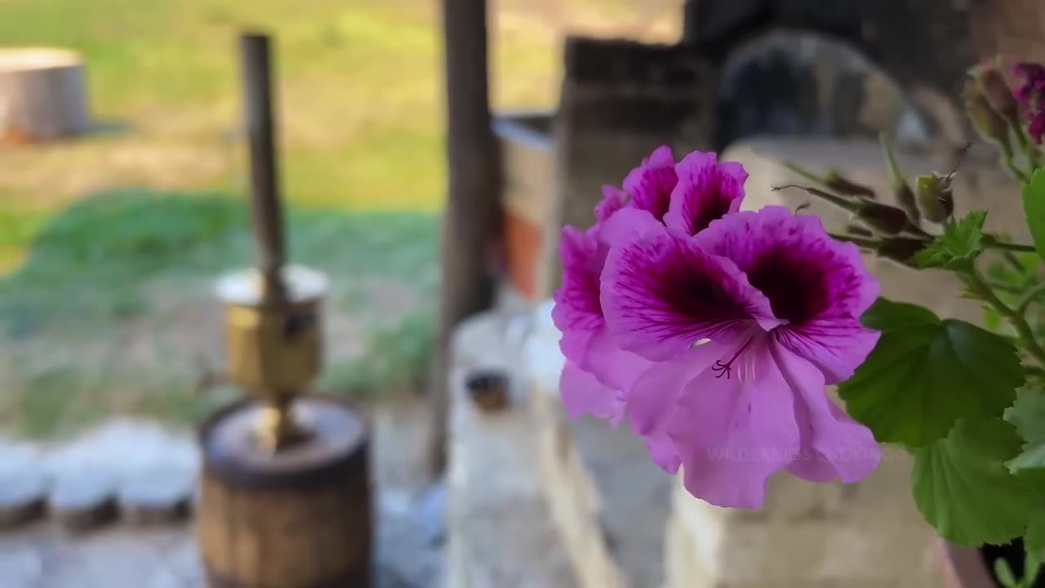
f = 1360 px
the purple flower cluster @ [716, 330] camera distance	0.272 m
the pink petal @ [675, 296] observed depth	0.267 m
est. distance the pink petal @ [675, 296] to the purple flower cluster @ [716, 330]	0.012 m
